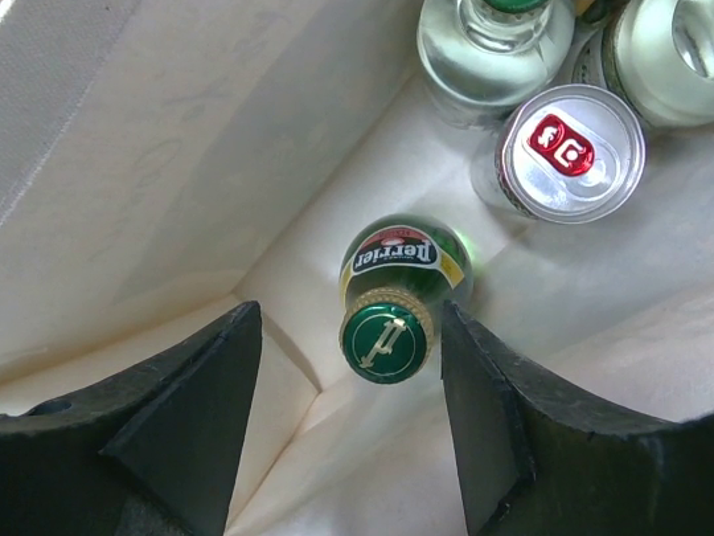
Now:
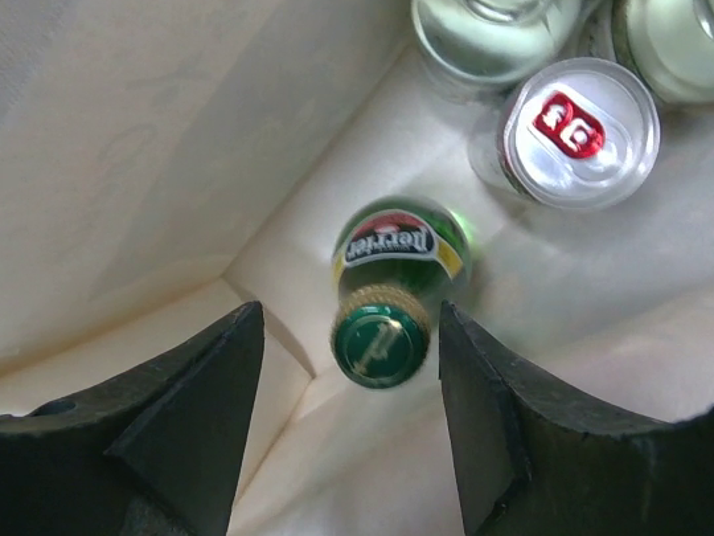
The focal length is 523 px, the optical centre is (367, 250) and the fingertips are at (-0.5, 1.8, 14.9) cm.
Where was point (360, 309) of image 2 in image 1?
[367, 309]
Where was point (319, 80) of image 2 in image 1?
[331, 103]
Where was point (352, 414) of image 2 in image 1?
[357, 422]
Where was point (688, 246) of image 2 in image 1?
[673, 256]
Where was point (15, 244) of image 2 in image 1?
[56, 243]
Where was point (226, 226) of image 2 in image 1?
[239, 241]
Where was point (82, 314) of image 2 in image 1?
[106, 317]
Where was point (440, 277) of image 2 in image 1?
[443, 285]
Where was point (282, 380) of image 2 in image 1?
[288, 391]
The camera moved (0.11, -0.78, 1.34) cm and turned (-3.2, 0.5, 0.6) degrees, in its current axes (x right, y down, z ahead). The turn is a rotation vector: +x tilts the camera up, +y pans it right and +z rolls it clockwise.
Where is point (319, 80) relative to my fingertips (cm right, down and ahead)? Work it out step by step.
In image 1: (331, 103)
Lens distortion: small
With the camera's turn undone = (331, 103) rotated by (3.2, -0.5, -0.6) degrees = (324, 71)
Disparity in y = 71 - 80 = -9 px, too small to triangulate
Estimated depth ≈ 23.2 cm
Right of the camera = (x - centre x) * depth / focal length = (319 - 367) * 23.2 / 523 = -2.1 cm
Down from the camera = (y - centre y) * depth / focal length = (80 - 250) * 23.2 / 523 = -7.5 cm
Offset = (right, down, depth) - fingertips = (-2.1, -7.5, 23.2) - (-0.5, 1.8, 14.9) = (-1.6, -9.3, 8.3) cm
Between the fingers? no
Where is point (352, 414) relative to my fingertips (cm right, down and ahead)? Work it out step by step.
In image 1: (357, 422)
Lens distortion: small
With the camera's turn undone = (357, 422) rotated by (3.2, -0.5, -0.6) degrees = (354, 390)
Disparity in y = 390 - 414 = -24 px
Pixels from centre = 390 - 250 = 140 px
Depth = (focal length * move down - pixels from centre * move ahead) / disparity = (523 * (-0.78) - 140 * 1.34) / (-24) = (-407.94 - 187.6) / (-24) = -595.54 / (-24) = 24.8 cm
Right of the camera = (x - centre x) * depth / focal length = (352 - 367) * 24.8 / 523 = -0.7 cm
Down from the camera = (y - centre y) * depth / focal length = (414 - 250) * 24.8 / 523 = 7.8 cm
Offset = (right, down, depth) - fingertips = (-0.7, 7.8, 24.8) - (-0.5, 1.8, 14.9) = (-0.2, 6.0, 9.9) cm
Between the fingers? no
